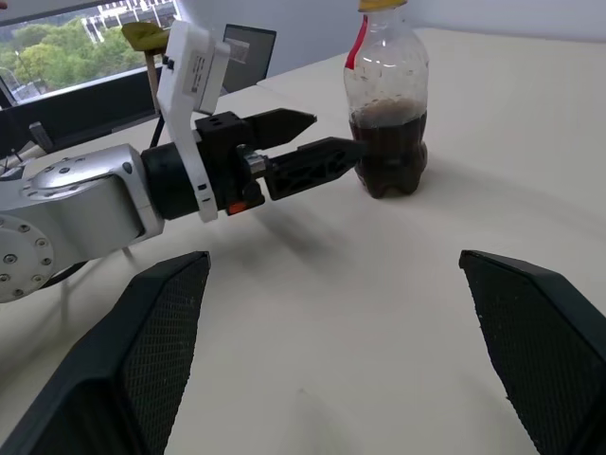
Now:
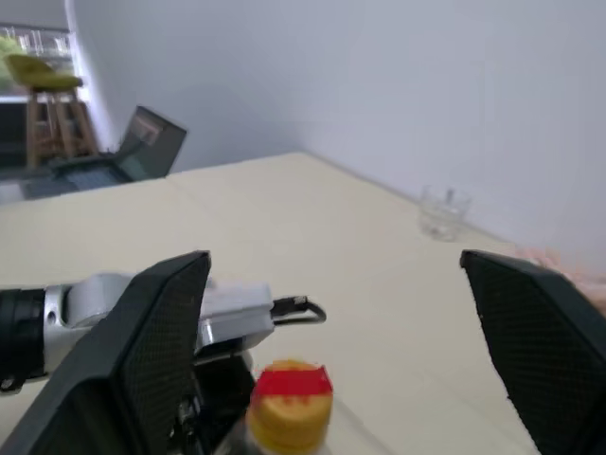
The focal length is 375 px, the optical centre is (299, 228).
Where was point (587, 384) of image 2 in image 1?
on the gripper
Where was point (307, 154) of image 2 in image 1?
[430, 26]
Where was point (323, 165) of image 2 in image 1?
[454, 32]
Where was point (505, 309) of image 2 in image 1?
on the gripper
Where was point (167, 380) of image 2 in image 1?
on the gripper
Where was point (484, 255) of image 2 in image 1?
on the gripper
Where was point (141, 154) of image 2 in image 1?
[236, 76]
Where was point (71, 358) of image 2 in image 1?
on the gripper
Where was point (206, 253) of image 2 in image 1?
on the gripper
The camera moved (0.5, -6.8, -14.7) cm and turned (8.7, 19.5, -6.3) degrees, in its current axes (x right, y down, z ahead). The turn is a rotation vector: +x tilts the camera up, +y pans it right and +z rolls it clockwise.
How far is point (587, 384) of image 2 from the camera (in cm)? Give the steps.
In image 1: it moves with the camera, so can't triangulate
Depth ≈ 6.0 cm
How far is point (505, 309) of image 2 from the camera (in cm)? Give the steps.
In image 1: it moves with the camera, so can't triangulate
Depth ≈ 8.2 cm
